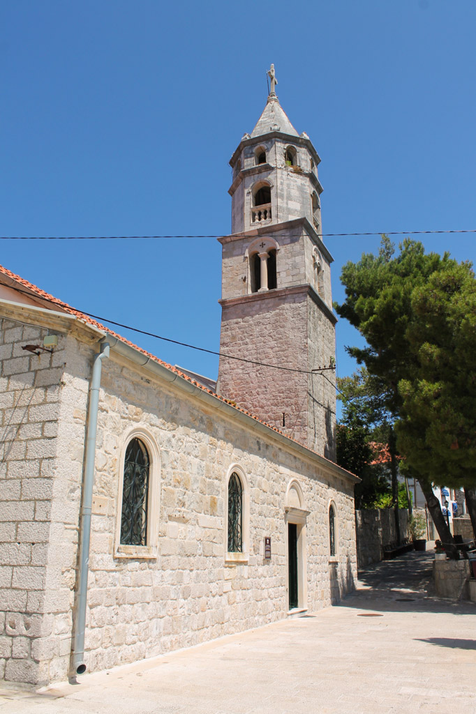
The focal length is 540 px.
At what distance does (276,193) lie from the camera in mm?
19891

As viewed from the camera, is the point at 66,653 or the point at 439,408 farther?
the point at 439,408

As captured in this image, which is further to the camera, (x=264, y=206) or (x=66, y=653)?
(x=264, y=206)

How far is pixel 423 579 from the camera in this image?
1827cm

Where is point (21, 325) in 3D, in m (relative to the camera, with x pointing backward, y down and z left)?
(-6.42, -0.37, 2.55)

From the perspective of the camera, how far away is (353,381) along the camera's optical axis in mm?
27938

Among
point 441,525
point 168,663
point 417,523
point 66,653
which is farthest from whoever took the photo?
point 417,523

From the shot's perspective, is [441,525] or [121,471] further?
[441,525]

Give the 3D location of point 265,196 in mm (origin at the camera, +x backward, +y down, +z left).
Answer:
(-20953, -6188, -1060)

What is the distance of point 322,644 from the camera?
8.16 m

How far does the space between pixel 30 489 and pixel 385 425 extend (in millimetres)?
21013

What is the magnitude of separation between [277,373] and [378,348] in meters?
3.33

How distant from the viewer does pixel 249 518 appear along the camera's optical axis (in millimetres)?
9992

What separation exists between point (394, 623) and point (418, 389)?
5661 millimetres

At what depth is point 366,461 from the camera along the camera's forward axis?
2331 cm

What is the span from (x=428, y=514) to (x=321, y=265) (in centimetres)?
2287

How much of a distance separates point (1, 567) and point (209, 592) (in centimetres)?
365

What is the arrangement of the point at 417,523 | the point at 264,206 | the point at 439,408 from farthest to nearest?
the point at 417,523
the point at 264,206
the point at 439,408

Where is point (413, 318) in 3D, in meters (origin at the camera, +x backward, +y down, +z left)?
(-15.52, -1.08, -5.00)

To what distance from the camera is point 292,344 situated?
17984 mm

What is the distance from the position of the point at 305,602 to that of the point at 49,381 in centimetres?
906

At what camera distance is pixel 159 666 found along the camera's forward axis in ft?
20.9

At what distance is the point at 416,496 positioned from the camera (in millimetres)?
43250
